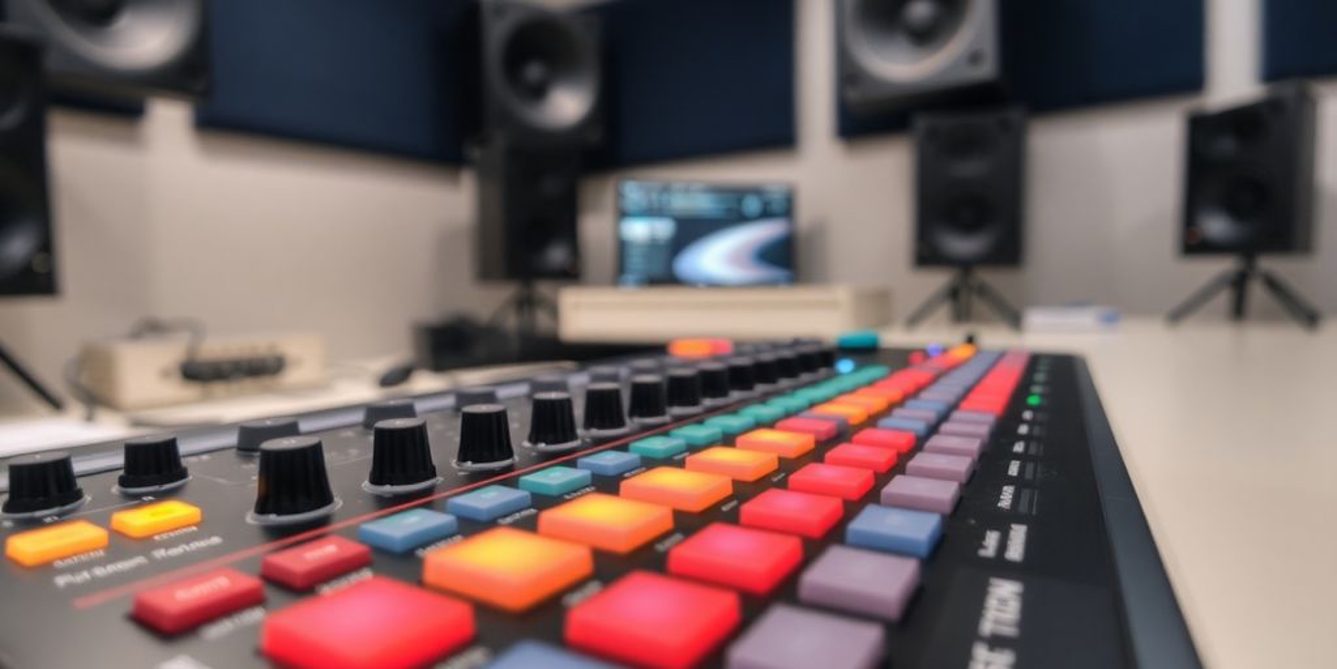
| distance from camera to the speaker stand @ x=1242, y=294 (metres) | 1.84 |
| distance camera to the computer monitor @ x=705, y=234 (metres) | 2.24 |
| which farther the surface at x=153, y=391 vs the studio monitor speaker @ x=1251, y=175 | studio monitor speaker @ x=1251, y=175 |
